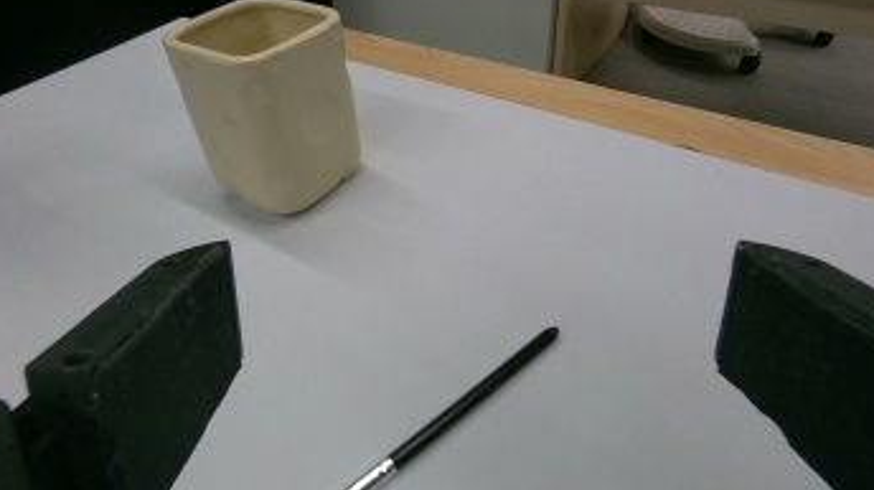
| width across the cup at 262,115 | 0.095 metres. |
| depth at the cup at 262,115 | 0.292 metres. |
